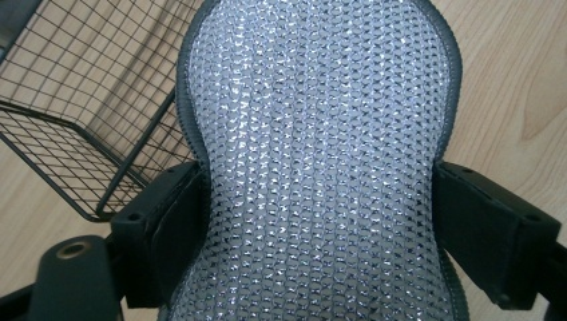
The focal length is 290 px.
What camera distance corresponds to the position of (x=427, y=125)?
88 millimetres

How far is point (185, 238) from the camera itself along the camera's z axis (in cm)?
7.9

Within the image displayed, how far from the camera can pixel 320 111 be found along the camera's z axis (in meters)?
0.09

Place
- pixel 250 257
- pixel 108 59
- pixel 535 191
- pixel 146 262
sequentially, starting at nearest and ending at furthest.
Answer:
pixel 146 262 < pixel 250 257 < pixel 535 191 < pixel 108 59

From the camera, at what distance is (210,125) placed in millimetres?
89

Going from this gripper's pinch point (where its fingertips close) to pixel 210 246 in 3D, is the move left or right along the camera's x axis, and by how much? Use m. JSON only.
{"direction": "left", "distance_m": 0.032}

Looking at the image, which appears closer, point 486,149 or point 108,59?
point 486,149

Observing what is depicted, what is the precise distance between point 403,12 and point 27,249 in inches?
14.95

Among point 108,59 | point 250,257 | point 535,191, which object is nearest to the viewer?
point 250,257

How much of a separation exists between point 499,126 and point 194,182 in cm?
20.1

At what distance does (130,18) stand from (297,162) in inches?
11.83

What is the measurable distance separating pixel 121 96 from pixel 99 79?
3.8 cm

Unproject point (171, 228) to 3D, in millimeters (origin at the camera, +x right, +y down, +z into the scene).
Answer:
(-28, 17, 71)

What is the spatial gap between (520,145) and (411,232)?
15.5cm

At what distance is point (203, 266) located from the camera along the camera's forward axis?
8.8 cm

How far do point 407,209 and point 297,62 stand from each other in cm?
5.5

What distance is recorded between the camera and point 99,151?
283 mm

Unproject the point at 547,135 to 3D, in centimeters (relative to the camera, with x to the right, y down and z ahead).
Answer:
(16.7, -1.6, 18.3)

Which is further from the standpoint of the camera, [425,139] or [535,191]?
[535,191]

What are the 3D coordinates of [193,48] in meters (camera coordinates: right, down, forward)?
(-0.028, -0.035, 0.091)

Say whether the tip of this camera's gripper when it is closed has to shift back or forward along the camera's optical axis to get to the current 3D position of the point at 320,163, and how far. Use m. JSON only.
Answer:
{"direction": "back", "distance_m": 0.026}

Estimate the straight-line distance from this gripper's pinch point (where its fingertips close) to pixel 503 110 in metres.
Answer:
0.16

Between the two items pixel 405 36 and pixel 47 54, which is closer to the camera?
pixel 405 36

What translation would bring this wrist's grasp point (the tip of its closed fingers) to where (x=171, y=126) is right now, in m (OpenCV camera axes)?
(-0.110, -0.038, 0.147)

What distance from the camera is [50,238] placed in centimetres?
28.3

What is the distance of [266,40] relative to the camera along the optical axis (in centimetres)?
8.9

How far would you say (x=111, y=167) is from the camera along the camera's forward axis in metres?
0.27
